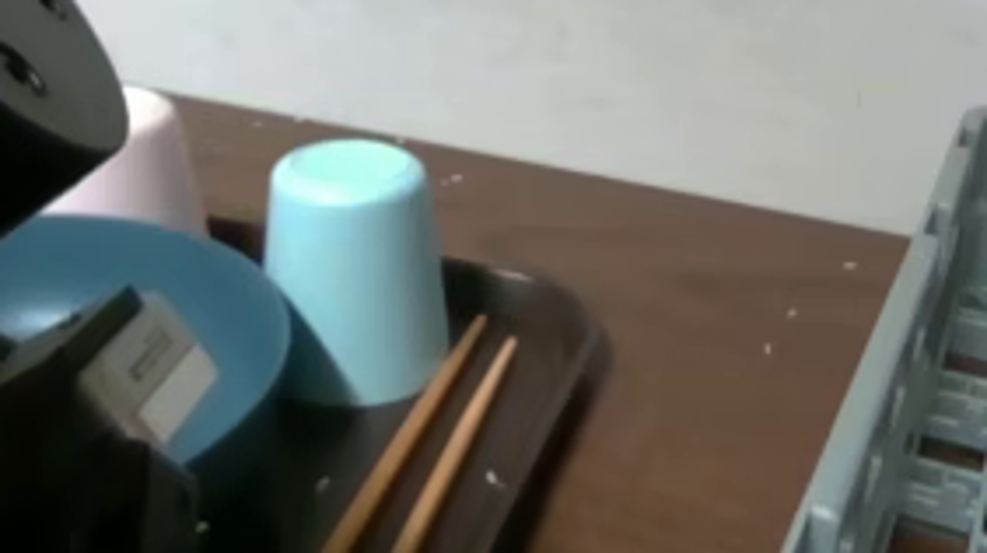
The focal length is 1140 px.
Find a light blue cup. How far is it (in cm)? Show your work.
Pixel: (355, 257)
Opposite edges: (341, 140), (368, 405)
Apparent size = sqrt((368 - 341)^2 + (405 - 140)^2) = 266 px
Physical size: about 10.0 cm
Distance = focal length * physical size / apparent size = 1140 * 10.0 / 266 = 42.9 cm
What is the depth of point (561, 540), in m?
0.377
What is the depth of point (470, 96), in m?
0.667
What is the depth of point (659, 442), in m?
0.430
